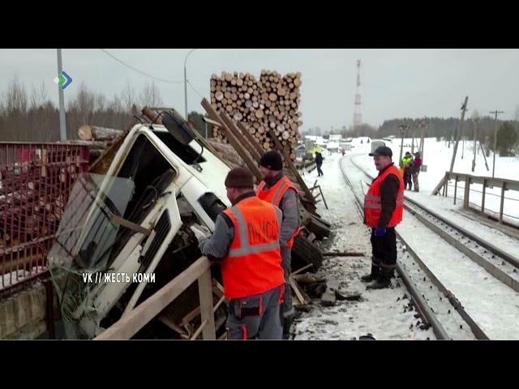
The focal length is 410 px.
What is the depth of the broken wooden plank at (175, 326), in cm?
437.5
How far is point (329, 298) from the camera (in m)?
5.62
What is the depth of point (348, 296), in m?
5.69
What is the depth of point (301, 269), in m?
6.04
